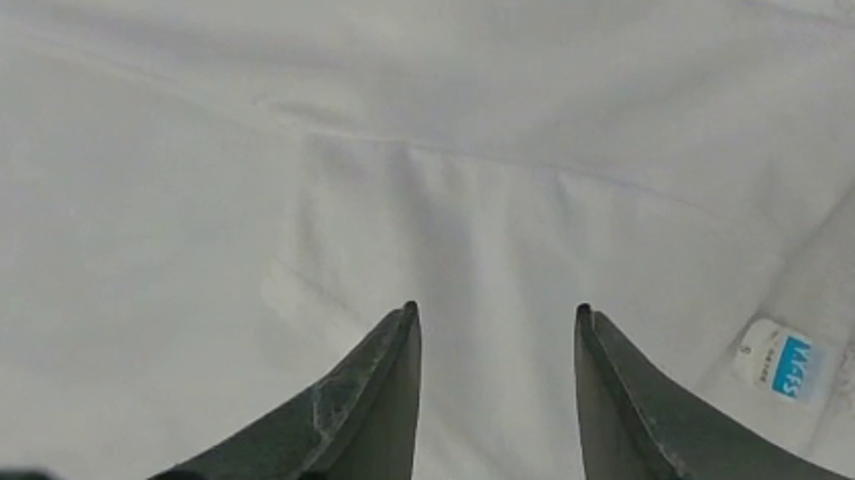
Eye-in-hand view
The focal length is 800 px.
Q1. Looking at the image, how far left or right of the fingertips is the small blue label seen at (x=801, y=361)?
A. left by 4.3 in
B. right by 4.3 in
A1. B

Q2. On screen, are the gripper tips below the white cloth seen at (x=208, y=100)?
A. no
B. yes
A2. B

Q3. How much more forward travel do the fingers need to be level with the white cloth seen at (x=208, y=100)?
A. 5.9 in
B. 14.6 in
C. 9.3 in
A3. A

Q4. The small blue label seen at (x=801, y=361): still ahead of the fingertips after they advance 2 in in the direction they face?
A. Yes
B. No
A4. A

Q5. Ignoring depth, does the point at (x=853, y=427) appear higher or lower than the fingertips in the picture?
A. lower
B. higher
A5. A

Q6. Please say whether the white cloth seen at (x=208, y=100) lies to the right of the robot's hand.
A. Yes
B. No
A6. B

